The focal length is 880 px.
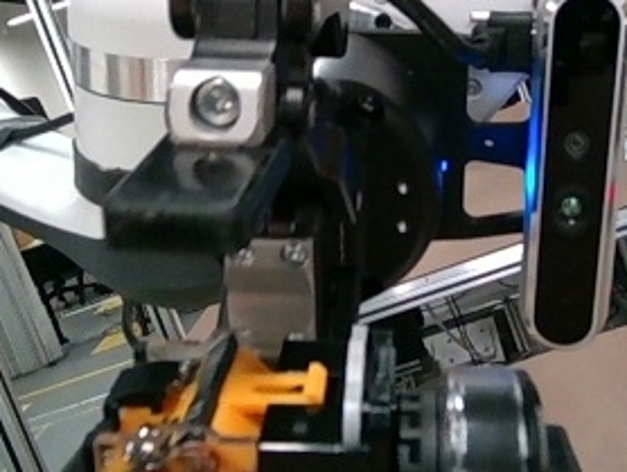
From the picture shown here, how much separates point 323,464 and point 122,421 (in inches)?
1.26

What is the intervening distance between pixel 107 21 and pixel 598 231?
0.509ft

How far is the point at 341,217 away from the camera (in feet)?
0.710

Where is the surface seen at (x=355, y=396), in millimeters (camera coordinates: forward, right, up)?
(134, 7, -24)

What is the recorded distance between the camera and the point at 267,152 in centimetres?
16.0

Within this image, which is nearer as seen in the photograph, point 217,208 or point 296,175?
point 217,208

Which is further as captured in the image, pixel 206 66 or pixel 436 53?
pixel 436 53

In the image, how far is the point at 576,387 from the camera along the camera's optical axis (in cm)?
116.8

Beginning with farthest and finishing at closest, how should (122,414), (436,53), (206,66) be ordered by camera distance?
(436,53)
(206,66)
(122,414)

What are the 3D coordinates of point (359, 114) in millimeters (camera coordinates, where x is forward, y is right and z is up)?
(240, 13, 34)

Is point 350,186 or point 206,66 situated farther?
point 350,186

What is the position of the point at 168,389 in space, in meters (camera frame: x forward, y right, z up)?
(0.139, -0.022, -0.023)

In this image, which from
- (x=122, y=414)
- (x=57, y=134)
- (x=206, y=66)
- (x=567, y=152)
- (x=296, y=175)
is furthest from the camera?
(x=57, y=134)

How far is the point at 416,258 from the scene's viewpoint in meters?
0.255

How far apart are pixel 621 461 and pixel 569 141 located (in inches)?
32.94

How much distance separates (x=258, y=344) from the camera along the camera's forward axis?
0.494ft

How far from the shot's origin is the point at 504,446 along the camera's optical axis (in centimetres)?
13.1

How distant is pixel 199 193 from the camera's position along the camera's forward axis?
0.492 ft

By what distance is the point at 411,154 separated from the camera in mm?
242

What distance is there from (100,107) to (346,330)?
113 millimetres

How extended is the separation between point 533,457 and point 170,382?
56 millimetres

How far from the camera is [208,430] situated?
5.22 inches

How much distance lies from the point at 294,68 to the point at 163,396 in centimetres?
7.0
